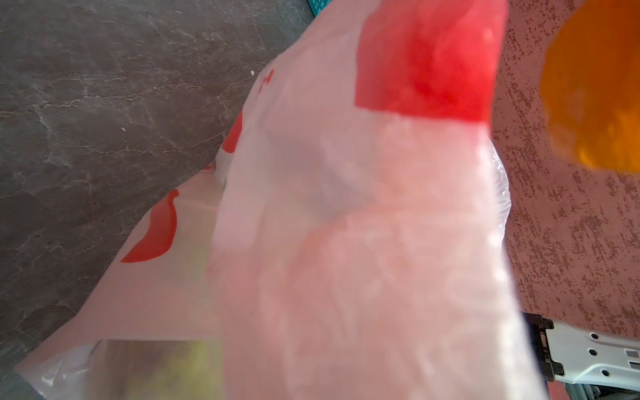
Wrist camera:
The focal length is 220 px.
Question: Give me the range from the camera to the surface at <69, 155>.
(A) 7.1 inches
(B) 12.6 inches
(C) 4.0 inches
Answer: A

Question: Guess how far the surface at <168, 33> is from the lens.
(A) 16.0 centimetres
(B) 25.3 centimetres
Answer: B

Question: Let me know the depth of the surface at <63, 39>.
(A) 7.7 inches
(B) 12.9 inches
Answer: A

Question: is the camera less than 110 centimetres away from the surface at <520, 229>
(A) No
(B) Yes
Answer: B

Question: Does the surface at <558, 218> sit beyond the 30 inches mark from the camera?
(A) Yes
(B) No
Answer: B

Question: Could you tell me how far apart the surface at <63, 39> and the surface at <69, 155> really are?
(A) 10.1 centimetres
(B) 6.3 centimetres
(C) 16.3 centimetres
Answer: A

